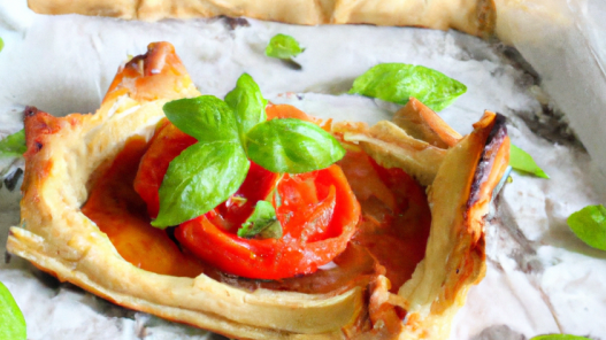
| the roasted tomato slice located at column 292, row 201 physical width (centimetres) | 6.2 |
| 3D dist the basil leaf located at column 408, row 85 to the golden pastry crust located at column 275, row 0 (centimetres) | 6.9 |
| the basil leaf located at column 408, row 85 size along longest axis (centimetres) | 4.2 |
